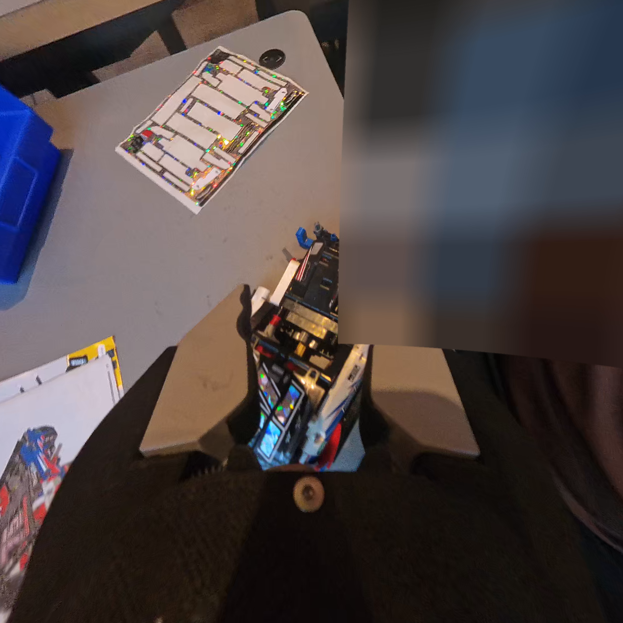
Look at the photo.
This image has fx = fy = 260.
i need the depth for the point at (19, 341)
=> Estimated at 28.6 centimetres.
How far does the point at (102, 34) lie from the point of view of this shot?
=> Depth: 34.4 centimetres.
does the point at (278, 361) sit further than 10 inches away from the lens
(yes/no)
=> no
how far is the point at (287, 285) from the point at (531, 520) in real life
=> Around 18.0 centimetres, point to point.
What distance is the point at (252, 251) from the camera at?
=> Maybe 27.7 centimetres.
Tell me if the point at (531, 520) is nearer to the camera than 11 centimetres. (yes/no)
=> yes
